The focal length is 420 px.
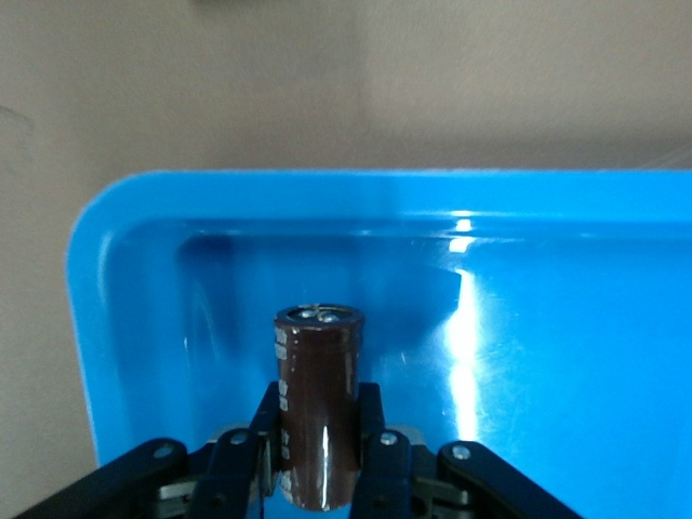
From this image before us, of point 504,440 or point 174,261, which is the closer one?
point 174,261

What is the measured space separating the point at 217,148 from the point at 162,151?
0.021 metres

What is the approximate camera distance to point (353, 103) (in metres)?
0.144

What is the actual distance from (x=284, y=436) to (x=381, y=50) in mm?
132

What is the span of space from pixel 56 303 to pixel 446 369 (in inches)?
6.32

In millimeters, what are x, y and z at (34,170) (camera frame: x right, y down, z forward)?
(-120, -36, 158)

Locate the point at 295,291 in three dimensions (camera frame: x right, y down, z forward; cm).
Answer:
(-2.0, 1.0, 15.8)

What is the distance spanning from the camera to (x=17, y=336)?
17.6 cm

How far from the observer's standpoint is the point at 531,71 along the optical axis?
13.8 centimetres

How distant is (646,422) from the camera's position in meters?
0.163

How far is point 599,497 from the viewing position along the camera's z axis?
0.173 m

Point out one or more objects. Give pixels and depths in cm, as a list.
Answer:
- dark brown electrolytic capacitor [319,395]: 13.1 cm

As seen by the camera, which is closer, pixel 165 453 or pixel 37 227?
pixel 165 453

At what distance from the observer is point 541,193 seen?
11.4 centimetres

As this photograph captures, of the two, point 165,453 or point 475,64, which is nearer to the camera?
point 165,453

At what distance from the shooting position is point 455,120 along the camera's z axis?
14.4cm

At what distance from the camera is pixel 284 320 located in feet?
0.442

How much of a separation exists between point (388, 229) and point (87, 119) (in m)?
0.117
